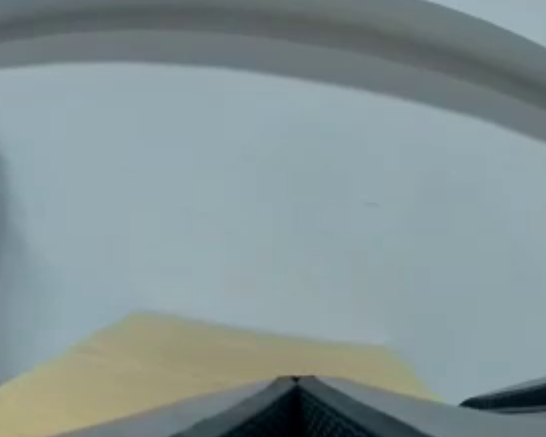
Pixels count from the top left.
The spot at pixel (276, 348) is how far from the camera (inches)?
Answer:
22.3 in
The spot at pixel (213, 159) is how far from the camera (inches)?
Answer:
26.5 in
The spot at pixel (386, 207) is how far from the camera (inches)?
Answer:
26.1 in
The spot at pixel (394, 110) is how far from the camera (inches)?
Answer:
26.5 in
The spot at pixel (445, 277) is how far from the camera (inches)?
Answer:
25.7 in
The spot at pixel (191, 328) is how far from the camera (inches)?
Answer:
23.6 in
